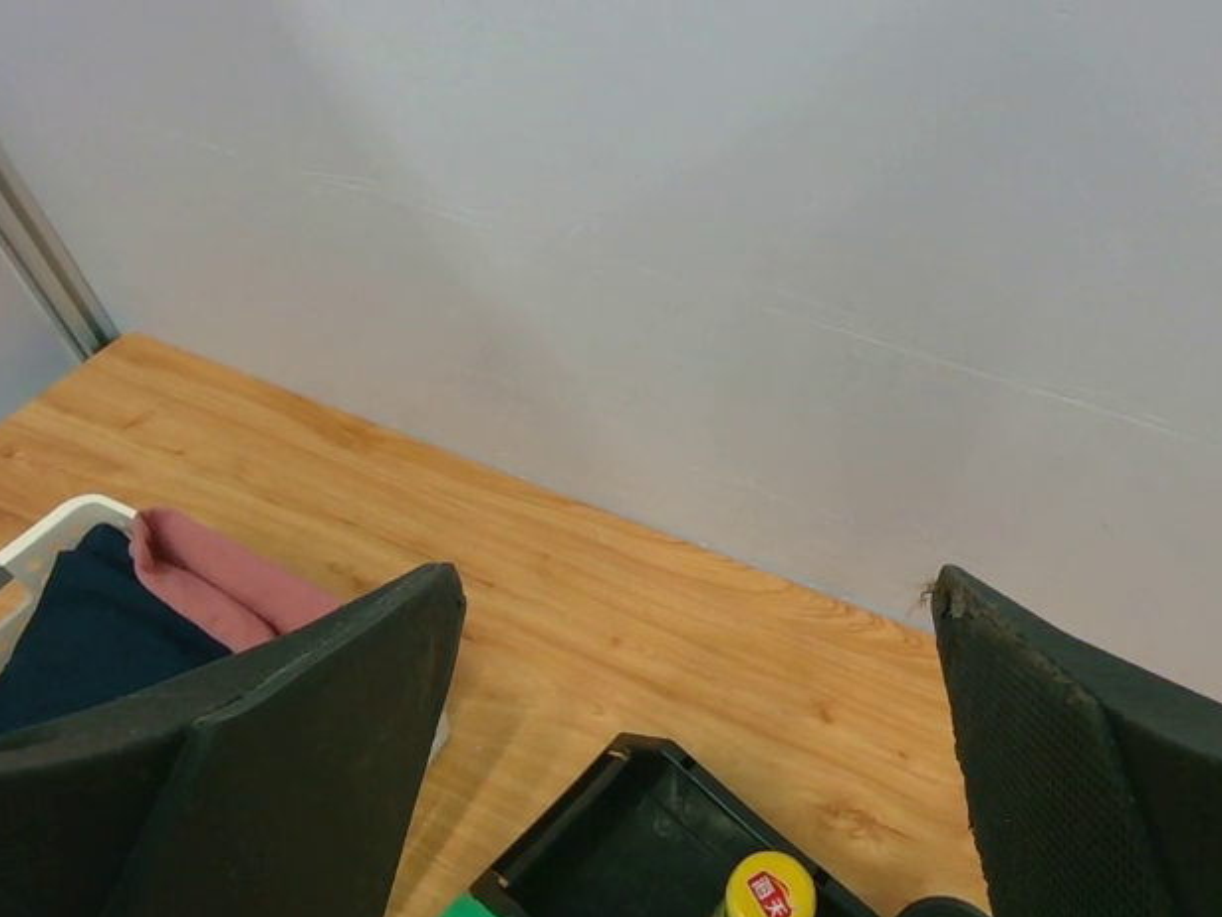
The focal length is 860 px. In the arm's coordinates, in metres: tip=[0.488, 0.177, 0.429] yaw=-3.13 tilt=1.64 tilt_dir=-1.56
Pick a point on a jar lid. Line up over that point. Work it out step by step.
Jar lid: at (768, 892)
Going straight down, the gripper lands: below the picture
Offset right in the picture ≈ 0.036 m
Offset up in the picture ≈ 0.018 m
Picture right, in the arm's axes = (cos(yaw), sin(yaw)) = (cos(-3.13), sin(-3.13)) = (-1.000, -0.012)
Picture up, in the arm's axes = (-sin(yaw), cos(yaw)) = (0.012, -1.000)
Move = offset right × picture right + offset up × picture up = 0.036 × (-1.000, -0.012) + 0.018 × (0.012, -1.000) = (-0.036, -0.018) m
New position = tip + move = (0.488, 0.177) + (-0.036, -0.018) = (0.452, 0.159) m
Distance to move = √((-0.036)² + (-0.018)²) = 0.040 m
Lined up to begin with (within 0.02 m)? 0.040 ≥ 0.02, so no
